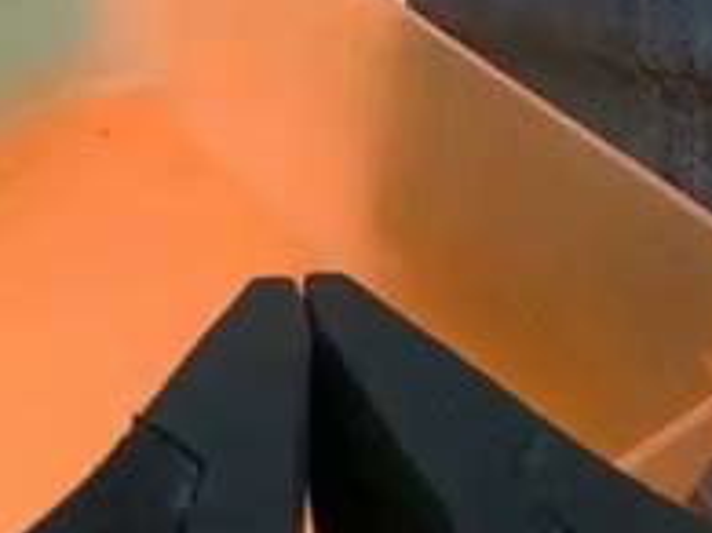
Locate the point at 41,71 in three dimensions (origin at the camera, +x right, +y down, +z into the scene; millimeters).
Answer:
(-77, -47, 277)

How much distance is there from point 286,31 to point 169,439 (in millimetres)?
166

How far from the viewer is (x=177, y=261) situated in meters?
0.246

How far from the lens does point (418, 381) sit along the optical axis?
0.083 m

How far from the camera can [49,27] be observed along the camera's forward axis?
271 mm

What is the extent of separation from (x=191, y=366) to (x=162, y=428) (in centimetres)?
1.1

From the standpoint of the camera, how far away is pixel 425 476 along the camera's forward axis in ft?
0.230

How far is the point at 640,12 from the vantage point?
185 millimetres

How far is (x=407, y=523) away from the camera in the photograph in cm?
7.3

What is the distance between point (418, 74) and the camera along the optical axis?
203mm

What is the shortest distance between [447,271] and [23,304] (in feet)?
0.281

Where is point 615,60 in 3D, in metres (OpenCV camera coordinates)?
(0.040, -0.033, 0.193)

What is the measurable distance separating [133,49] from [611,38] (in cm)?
13.4

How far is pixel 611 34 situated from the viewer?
0.621 feet

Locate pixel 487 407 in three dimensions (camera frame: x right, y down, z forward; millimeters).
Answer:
(8, 9, 80)

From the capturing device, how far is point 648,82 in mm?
192
